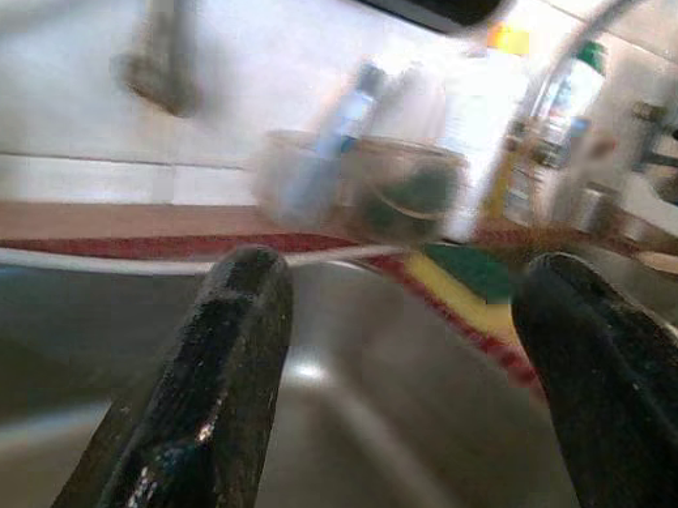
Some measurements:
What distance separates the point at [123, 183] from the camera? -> Depth: 44.6 centimeters.
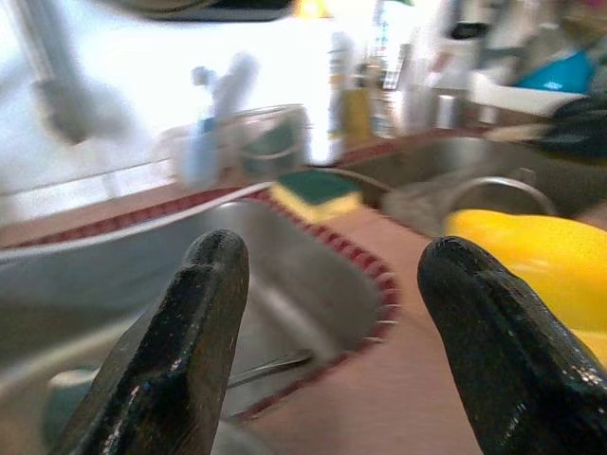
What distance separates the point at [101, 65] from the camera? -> Depth: 46.2 centimeters.
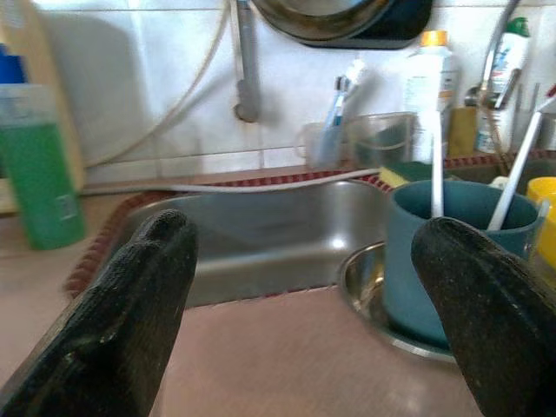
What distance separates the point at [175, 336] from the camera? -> Depth: 8.7 centimeters.
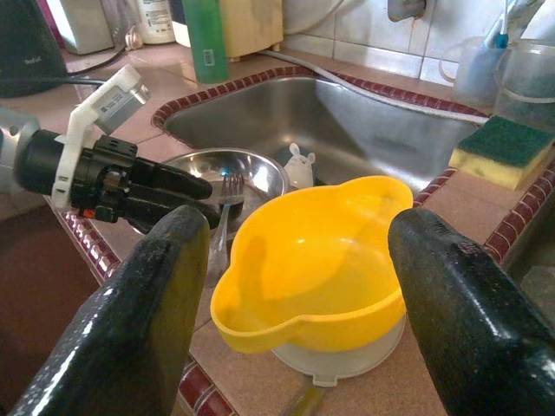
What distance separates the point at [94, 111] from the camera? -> Depth: 23.6 centimeters.
